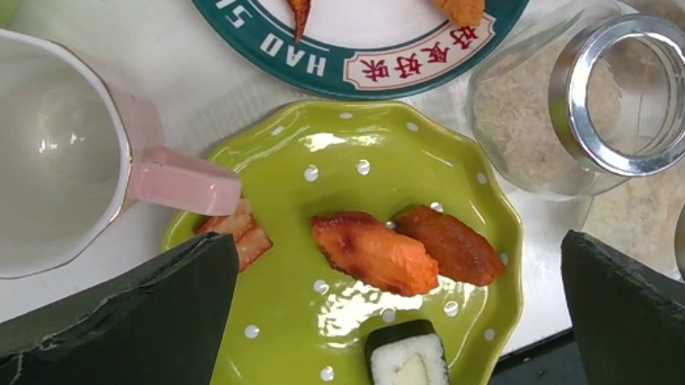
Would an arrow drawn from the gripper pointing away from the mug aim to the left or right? Right.
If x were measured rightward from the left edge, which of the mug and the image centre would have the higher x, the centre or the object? The centre.
